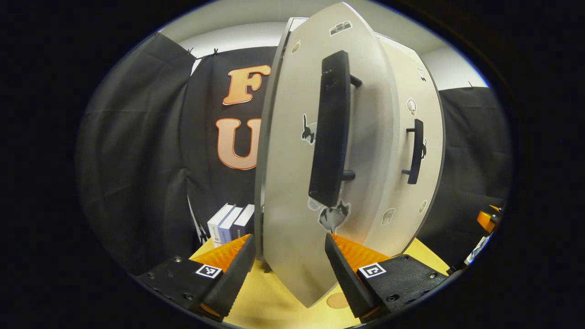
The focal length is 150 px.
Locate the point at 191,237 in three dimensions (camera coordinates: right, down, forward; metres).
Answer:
(-0.708, 0.569, 0.733)

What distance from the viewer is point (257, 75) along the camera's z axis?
0.681 m

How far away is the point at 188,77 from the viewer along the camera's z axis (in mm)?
598

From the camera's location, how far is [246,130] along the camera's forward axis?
28.72 inches

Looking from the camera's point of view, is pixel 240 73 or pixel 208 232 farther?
pixel 208 232

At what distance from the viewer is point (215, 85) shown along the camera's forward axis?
0.682 metres

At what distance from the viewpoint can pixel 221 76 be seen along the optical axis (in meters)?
0.674

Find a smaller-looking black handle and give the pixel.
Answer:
[415, 151]

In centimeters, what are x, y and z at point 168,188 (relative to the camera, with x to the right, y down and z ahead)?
(-70.1, 13.7, 60.5)

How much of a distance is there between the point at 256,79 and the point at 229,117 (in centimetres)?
30.0

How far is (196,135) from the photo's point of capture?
715mm

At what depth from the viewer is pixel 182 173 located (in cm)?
69.5

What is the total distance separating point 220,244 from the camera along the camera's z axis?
363mm

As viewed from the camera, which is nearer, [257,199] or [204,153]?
[257,199]

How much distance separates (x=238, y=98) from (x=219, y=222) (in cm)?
71.6

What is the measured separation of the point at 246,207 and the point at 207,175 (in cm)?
47.7

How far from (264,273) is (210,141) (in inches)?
31.42
